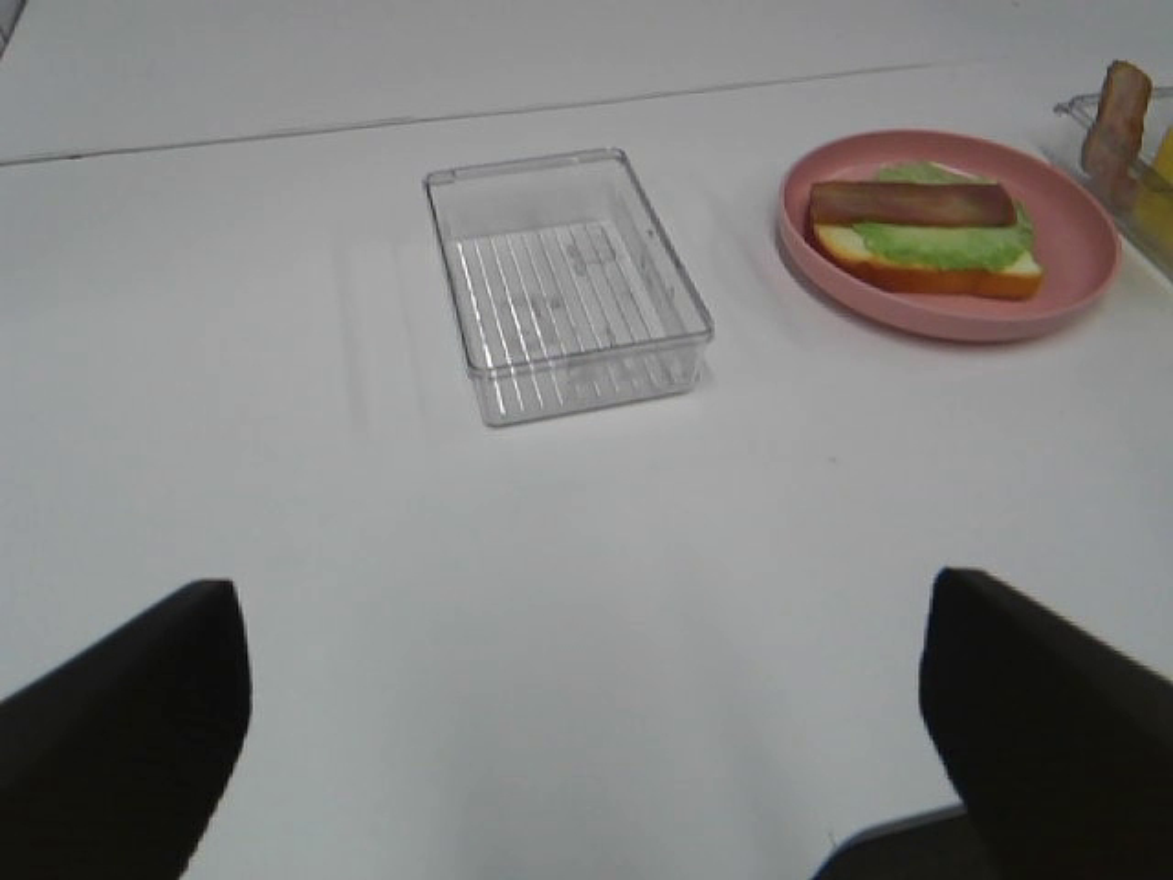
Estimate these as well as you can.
How about the tray @ [580, 310], does it exceed 3 in across? True or false?

True.

Distance of the sandwich @ [922, 228] from the lens? No need to be exact.

23 in.

